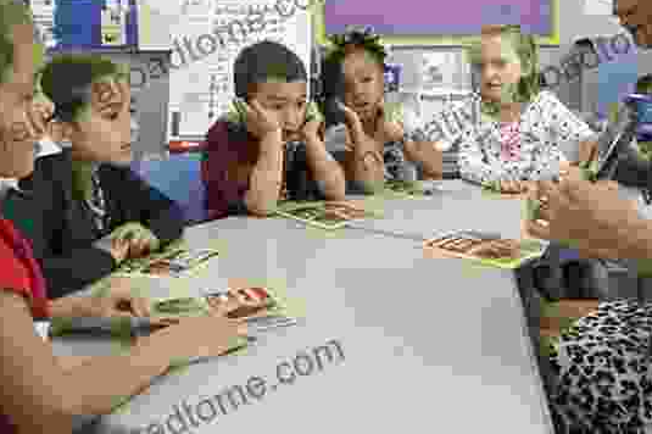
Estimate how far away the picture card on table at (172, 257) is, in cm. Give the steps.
Edges: (113, 272), (218, 251)
True size ≈ 20.0 cm
Apparent size = √((218 − 113)² + (272 − 251)²) = 107 px
Focal length ≈ 710 px
Distance = focal length × true size / apparent size = 710 × 20.0 / 107 = 132.7 cm
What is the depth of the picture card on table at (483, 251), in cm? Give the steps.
Edges: (424, 239), (538, 255)
True size ≈ 22.6 cm
Apparent size = √((538 − 424)² + (255 − 239)²) = 115 px
Distance = focal length × true size / apparent size = 710 × 22.6 / 115 = 139.5 cm
